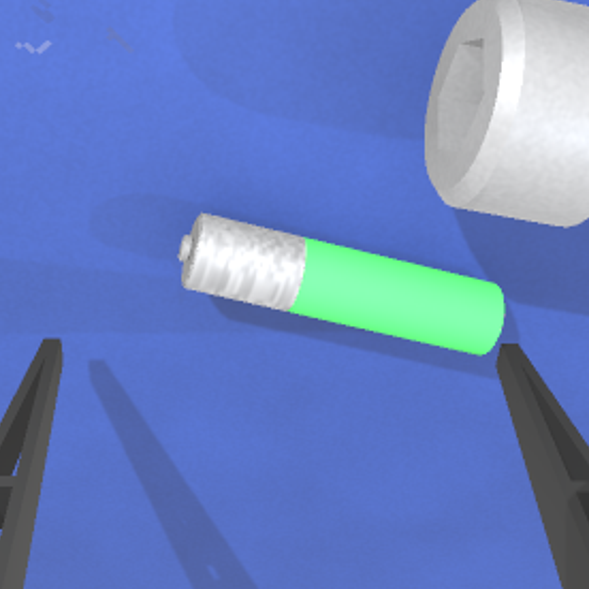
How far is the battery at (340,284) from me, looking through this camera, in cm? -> About 12cm from the camera.
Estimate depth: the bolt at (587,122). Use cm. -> Estimated at 9cm.
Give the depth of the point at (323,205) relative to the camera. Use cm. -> Maybe 13cm.
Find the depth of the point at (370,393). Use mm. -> About 152mm.
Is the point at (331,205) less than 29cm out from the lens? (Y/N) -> Y
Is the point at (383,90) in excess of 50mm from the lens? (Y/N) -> Y
